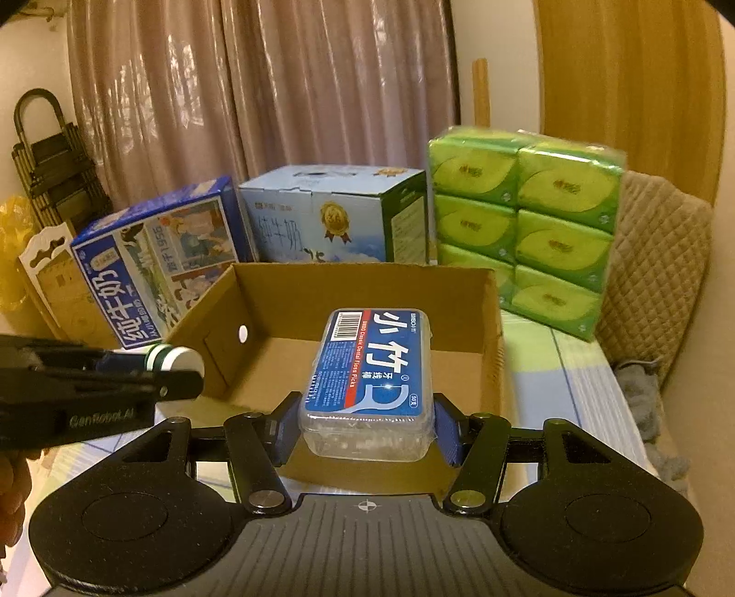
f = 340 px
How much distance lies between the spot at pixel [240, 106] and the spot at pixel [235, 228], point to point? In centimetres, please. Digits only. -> 97.1
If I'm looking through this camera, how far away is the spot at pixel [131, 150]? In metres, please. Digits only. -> 1.229
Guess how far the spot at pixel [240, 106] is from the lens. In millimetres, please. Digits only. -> 1071
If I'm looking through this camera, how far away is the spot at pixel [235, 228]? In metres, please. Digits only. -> 0.450
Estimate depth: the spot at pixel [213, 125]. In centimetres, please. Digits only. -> 119.7
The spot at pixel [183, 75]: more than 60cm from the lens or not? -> yes
